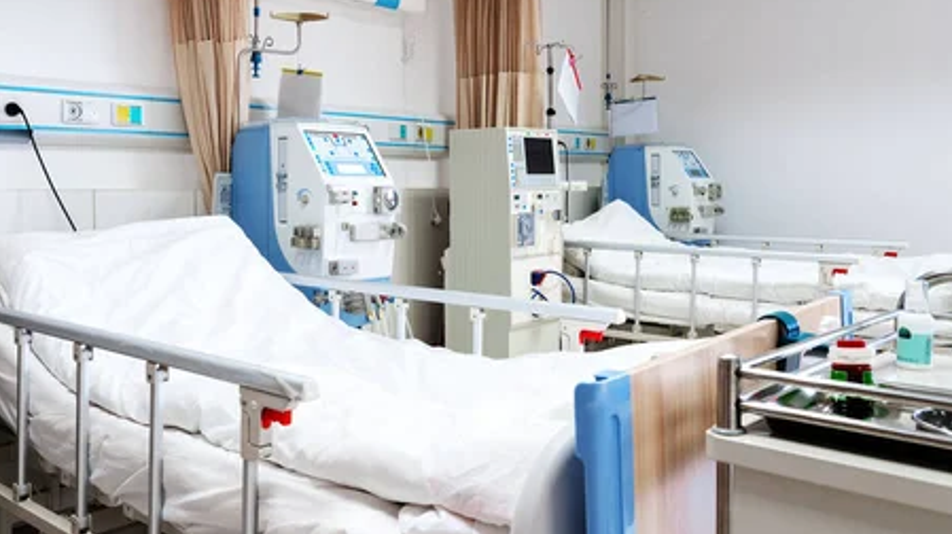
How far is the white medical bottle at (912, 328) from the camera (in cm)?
135.9
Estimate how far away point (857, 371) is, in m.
1.13
